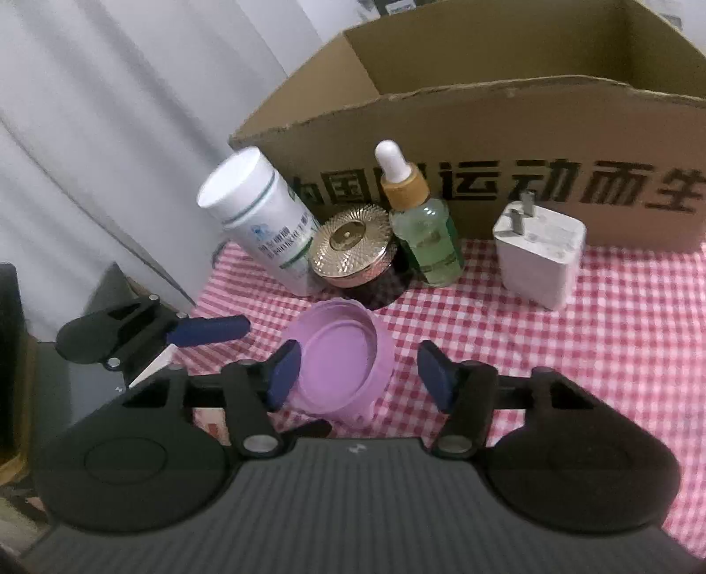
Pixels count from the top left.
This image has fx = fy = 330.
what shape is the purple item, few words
Round and shallow
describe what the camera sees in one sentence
A black gripper reaches toward a purple round item on a red and white checkered cloth, with a white bottle, a gold-lidded jar, a dropper bottle, a white plug adapter and a cardboard box behind it.
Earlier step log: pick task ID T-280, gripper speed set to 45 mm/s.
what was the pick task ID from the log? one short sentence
The pick task ID was T-280.
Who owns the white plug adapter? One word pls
Unknown
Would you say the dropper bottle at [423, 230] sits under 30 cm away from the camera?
Yes.
